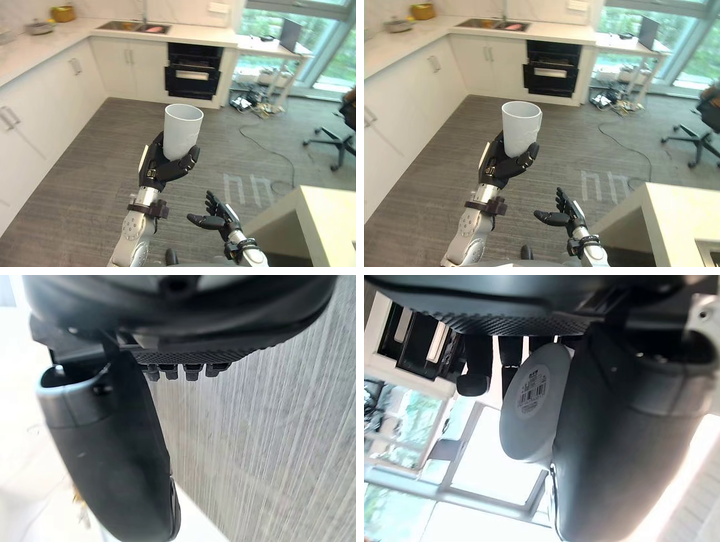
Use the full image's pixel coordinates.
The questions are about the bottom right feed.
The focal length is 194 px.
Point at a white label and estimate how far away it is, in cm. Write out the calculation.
Location: (532, 387)
Endpoints: (524, 418), (541, 365)
Apparent span = sqrt((541 - 524)**2 + (418 - 365)**2) = 56 px
Real span ~ 2.7 cm
Depth = focal length * real span / apparent span = 194 * 2.7 / 56 = 9.4 cm
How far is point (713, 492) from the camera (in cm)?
141.1
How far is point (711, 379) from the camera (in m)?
0.041
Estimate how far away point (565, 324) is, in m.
0.083
